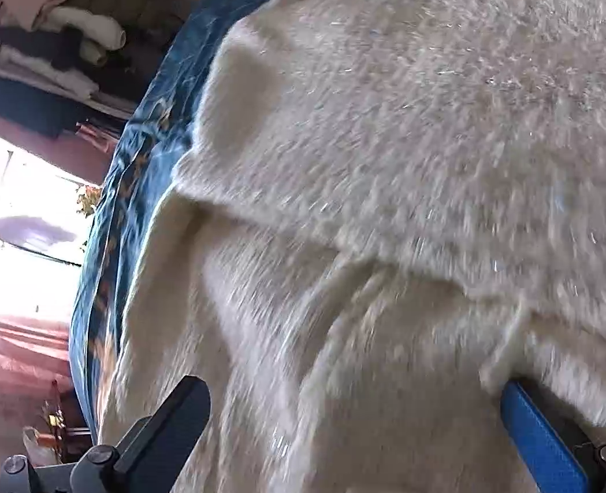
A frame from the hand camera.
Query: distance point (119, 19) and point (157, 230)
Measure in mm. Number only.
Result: 1327
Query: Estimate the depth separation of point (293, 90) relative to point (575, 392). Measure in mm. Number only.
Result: 144
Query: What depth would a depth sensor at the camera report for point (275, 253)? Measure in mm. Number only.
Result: 223
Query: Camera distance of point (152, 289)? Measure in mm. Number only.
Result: 313
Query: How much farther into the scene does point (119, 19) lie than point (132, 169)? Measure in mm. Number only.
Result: 500
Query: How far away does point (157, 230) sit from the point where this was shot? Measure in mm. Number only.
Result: 296
